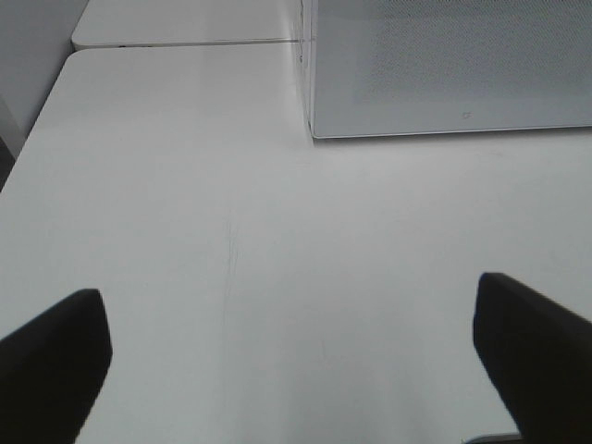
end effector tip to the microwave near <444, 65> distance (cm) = 45
